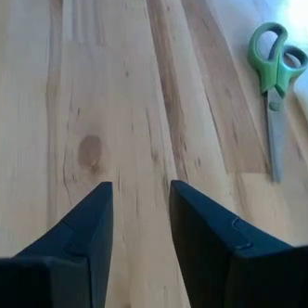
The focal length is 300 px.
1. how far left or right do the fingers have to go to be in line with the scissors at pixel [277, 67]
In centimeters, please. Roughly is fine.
right by 16
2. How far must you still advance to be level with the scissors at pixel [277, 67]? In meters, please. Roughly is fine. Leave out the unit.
0.22
